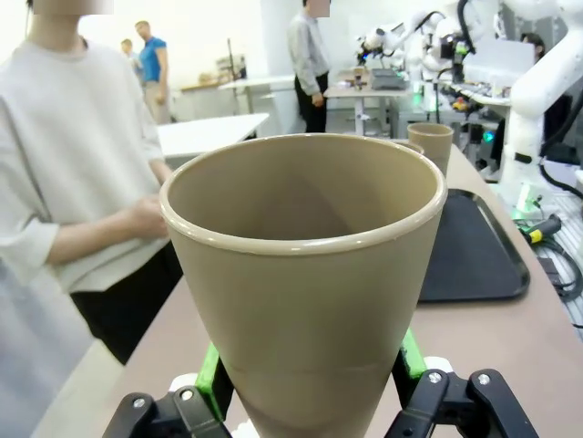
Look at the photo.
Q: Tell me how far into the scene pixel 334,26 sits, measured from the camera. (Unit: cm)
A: 452.2 centimetres
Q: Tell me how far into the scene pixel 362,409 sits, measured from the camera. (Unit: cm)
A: 10.5 centimetres
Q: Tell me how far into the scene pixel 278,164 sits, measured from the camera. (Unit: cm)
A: 12.3 centimetres
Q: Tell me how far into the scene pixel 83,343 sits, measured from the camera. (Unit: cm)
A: 149.1 centimetres
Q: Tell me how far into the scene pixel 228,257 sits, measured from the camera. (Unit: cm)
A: 6.5 centimetres
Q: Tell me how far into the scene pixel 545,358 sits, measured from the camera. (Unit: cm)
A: 29.5 centimetres
